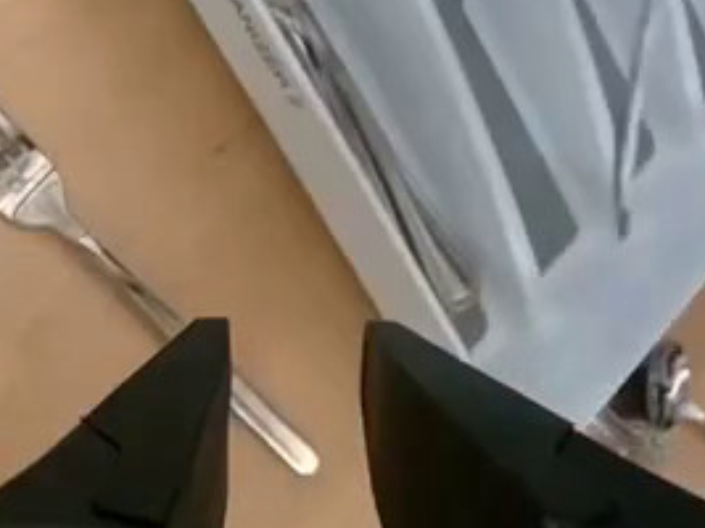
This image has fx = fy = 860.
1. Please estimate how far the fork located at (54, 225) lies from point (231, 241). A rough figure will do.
approximately 6 cm
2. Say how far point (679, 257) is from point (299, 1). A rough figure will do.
approximately 17 cm
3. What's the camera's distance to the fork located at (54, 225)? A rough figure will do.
approximately 23 cm
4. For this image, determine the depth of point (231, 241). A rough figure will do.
approximately 27 cm
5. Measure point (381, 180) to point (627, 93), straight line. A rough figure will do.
approximately 14 cm
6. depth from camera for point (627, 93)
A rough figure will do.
approximately 37 cm
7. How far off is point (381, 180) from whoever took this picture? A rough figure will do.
approximately 29 cm
